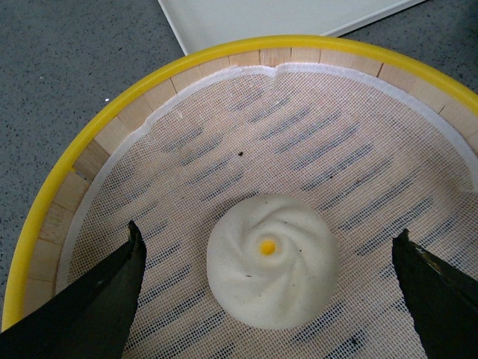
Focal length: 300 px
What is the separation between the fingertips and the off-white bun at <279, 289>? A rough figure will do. The separation between the fingertips and the off-white bun at <279, 289> measures 2 centimeters.
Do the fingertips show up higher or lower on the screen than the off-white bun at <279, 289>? In the image, the fingertips appear higher than the off-white bun at <279, 289>.
